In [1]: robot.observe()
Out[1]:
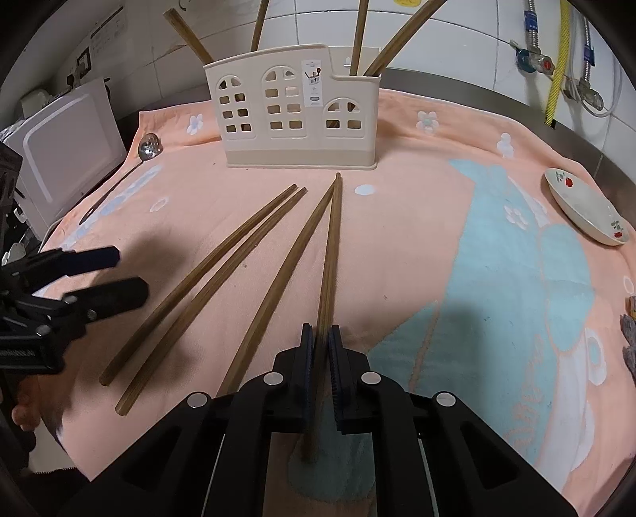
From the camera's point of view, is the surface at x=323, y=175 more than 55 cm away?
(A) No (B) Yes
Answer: A
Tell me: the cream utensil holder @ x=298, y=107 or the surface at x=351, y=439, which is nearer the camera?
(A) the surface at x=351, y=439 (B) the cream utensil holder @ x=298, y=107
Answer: A
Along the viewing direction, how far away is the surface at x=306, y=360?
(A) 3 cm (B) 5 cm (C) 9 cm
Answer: C
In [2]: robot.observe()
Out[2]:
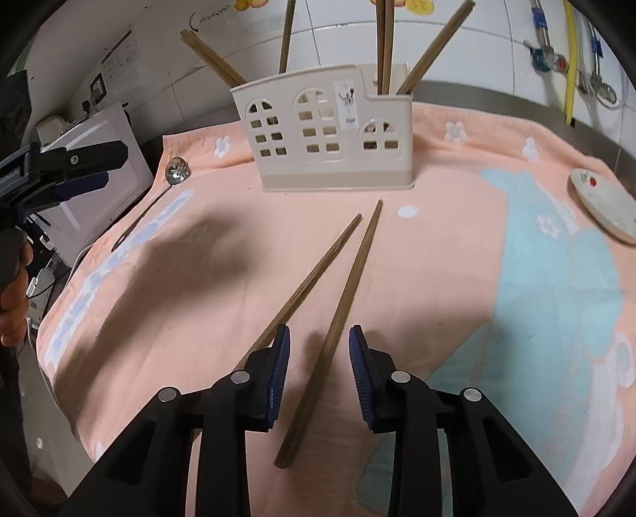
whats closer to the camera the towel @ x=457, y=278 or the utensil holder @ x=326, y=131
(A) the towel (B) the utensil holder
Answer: A
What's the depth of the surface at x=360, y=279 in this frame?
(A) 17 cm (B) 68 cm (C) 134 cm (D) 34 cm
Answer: A
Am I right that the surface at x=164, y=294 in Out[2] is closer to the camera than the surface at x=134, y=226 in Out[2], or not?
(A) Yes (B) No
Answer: A
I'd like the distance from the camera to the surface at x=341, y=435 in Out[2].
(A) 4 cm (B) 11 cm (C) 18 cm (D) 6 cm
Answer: B
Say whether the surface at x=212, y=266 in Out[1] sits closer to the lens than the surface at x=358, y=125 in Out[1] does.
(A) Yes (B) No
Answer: A
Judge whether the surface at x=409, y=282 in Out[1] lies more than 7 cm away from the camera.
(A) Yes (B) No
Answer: A
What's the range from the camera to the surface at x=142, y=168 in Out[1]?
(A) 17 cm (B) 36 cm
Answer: B
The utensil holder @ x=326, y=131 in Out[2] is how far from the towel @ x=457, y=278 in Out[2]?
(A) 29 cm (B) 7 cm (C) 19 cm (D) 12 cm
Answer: C
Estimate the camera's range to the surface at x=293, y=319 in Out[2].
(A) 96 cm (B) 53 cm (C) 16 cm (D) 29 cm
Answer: C
